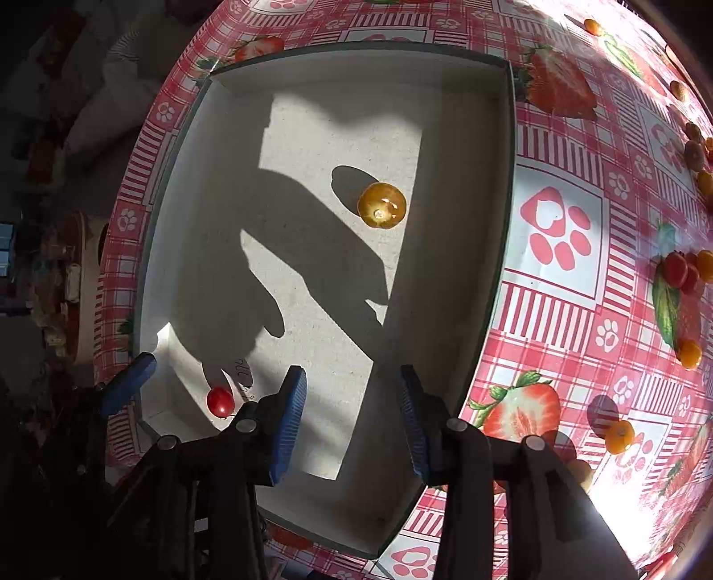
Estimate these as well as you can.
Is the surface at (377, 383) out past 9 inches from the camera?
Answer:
No
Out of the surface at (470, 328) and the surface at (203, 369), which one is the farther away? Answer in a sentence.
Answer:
Seen from the camera, of the surface at (470, 328) and the surface at (203, 369) the further one is the surface at (203, 369).
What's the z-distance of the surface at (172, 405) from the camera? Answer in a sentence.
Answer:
From the look of it, the surface at (172, 405) is 7.7 inches from the camera.
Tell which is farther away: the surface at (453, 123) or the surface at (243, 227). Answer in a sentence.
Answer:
Checking the surface at (453, 123) against the surface at (243, 227), the farther from the camera turns out to be the surface at (243, 227).
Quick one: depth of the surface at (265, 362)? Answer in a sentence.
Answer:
The camera sees the surface at (265, 362) at a depth of 6.3 inches.
